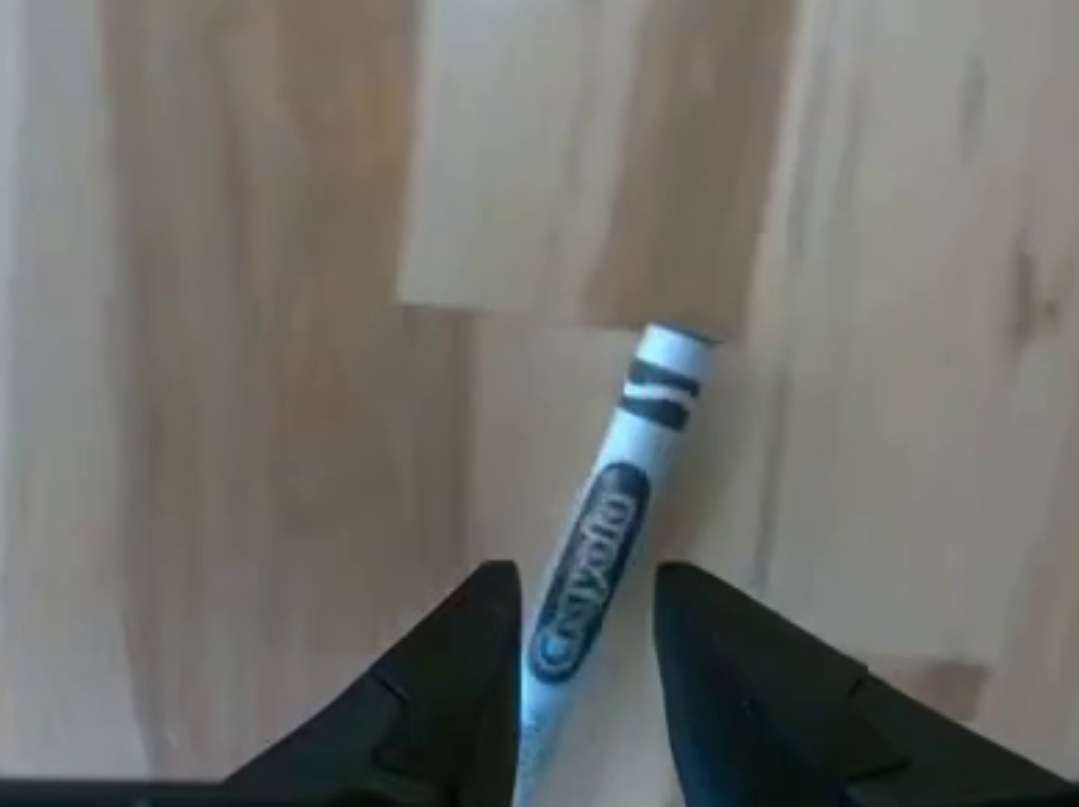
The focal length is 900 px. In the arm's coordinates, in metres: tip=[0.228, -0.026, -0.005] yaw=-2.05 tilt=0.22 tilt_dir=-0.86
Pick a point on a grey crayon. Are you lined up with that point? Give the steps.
Grey crayon: at (603, 539)
Going straight down, the gripper lands at: (595, 597)
Error right in the image ≈ 0.001 m
Error up in the image ≈ 0.007 m
Image right, in the arm's axes = (cos(yaw), sin(yaw)) = (cos(-2.05), sin(-2.05)) = (-0.461, -0.887)
Image up, in the arm's axes = (-sin(yaw), cos(yaw)) = (0.887, -0.461)
Move = error right * image right + error up * image up = 0.001 * (-0.461, -0.887) + 0.007 * (0.887, -0.461) = (0.006, -0.004) m
Goal = tip + move = (0.228, -0.026) + (0.006, -0.004) = (0.234, -0.030) m
Length of the move = sqrt(0.006^2 + (-0.004)^2) = 0.007 m
Lined up (within 0.02 m)? 0.007 < 0.02, so yes
